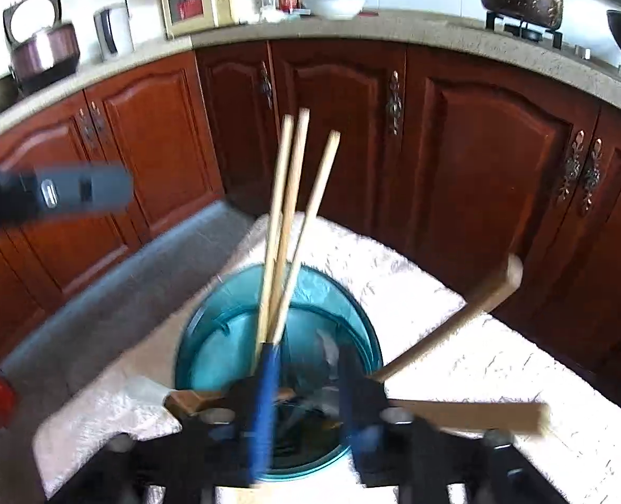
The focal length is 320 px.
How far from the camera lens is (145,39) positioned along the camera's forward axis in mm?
1202

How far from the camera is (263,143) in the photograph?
1.023 m

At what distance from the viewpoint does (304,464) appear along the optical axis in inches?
5.58

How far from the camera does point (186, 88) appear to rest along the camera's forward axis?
1.014m

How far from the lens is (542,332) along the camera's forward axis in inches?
26.16

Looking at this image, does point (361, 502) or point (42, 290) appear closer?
point (361, 502)

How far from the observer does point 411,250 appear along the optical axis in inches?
34.12

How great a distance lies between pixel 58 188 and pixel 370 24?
2.236 ft

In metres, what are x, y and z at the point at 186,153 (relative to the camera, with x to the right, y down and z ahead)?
(-0.476, -0.389, 1.152)

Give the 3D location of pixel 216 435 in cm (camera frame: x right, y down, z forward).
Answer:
(-2.4, 4.7, 7.2)

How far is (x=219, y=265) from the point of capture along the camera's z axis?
1.192 m

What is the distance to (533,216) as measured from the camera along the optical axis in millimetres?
563

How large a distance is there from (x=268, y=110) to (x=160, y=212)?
23.53 inches

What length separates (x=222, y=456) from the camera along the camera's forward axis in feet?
0.224

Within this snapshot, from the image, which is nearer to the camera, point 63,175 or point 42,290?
point 63,175

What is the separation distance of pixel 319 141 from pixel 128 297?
2.955ft

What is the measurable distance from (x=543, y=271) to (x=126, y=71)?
4.279ft

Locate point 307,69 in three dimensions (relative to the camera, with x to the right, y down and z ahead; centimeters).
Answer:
(-0.4, -47.2, 74.4)

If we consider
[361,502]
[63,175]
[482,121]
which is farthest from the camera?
[482,121]

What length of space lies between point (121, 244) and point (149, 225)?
13.7 centimetres

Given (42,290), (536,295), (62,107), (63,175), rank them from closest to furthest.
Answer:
(63,175)
(536,295)
(62,107)
(42,290)

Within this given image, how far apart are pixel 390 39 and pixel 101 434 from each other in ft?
2.604
